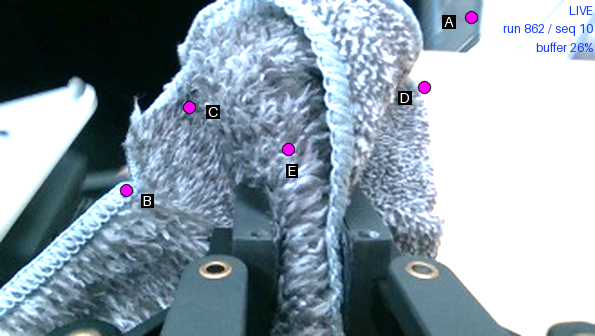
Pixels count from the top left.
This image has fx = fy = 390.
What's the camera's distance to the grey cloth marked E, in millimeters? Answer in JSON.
{"result_mm": 89}
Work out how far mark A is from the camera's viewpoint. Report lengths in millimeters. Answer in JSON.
{"result_mm": 1816}
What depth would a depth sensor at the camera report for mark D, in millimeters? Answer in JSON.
{"result_mm": 512}
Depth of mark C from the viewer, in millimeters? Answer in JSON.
{"result_mm": 112}
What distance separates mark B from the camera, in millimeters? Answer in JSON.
{"result_mm": 108}
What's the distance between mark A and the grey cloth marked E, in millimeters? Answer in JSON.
{"result_mm": 1997}
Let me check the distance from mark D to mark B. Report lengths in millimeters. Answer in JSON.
{"result_mm": 466}
